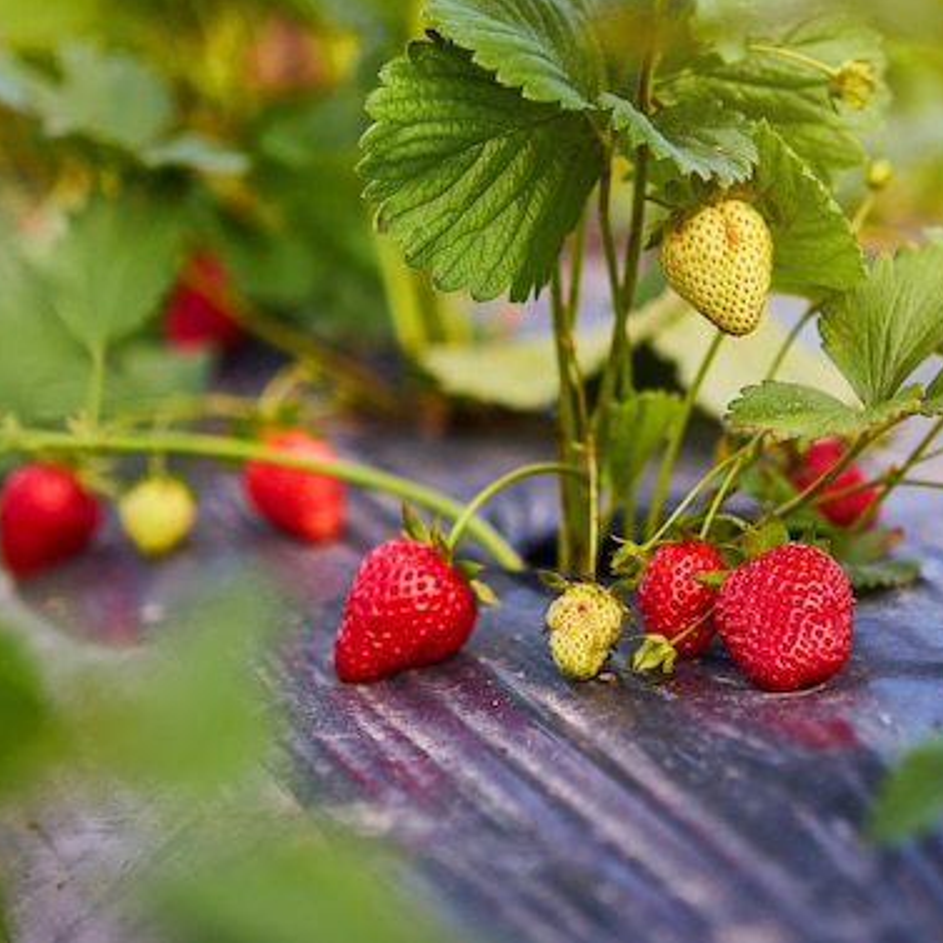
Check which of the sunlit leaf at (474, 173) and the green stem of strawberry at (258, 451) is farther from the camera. The green stem of strawberry.
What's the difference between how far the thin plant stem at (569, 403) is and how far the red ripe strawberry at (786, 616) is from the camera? Approximately 8.8 cm.
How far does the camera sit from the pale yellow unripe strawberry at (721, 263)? Approximately 53.0 cm.
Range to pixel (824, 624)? Approximately 53.1 cm.
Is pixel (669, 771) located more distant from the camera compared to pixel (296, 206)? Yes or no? No.
